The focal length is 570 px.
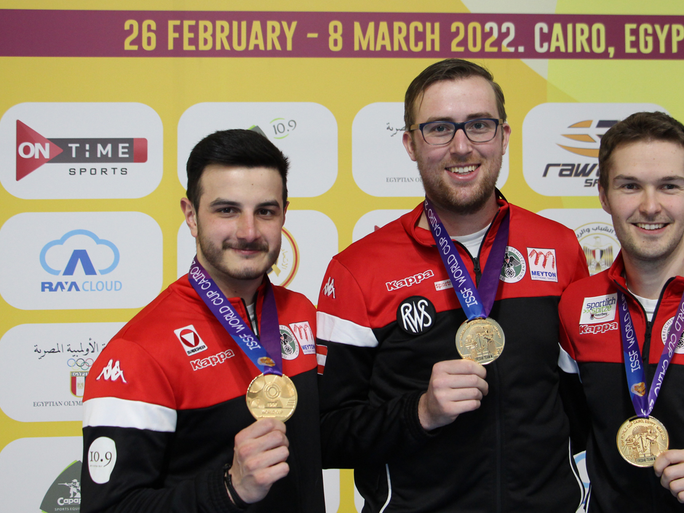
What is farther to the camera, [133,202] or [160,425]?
[133,202]

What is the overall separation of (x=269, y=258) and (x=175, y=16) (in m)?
2.05

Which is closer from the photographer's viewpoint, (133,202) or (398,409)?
(398,409)

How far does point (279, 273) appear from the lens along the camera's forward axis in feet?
10.1

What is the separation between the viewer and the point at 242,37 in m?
3.08

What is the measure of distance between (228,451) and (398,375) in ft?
1.69

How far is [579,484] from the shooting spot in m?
1.69

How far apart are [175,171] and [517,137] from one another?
71.3 inches

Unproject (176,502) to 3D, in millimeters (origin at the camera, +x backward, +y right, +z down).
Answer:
(-1393, -384, 578)

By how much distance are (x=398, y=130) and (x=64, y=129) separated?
5.67ft

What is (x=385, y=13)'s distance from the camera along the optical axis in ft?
10.1

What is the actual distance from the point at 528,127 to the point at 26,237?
105 inches

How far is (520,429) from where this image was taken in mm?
1577

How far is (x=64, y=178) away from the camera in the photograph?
10.3 ft

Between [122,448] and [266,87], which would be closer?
[122,448]

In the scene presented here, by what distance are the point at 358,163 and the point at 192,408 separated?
181 centimetres

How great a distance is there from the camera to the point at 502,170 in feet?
9.82

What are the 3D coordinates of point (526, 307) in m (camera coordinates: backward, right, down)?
(-1.68, 0.56, 0.16)

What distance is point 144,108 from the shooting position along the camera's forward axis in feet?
10.2

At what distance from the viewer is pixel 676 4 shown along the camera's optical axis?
2982 mm

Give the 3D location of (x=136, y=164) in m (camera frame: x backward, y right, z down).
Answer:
(-3.12, -1.06, -0.48)
